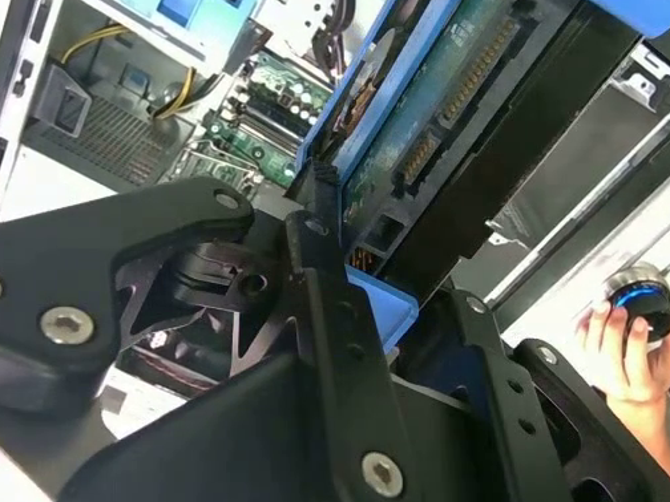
| measured depth of the point at (290,336) | 9.1 centimetres |
| far object the point at (283,425) vs the point at (53,150) | the point at (53,150) |
| the point at (505,167) range from camera | 10.9 centimetres |
| the point at (652,424) depth estimate | 59.8 centimetres |
| front-most of the point at (407,489), the point at (618,407) | the point at (407,489) |
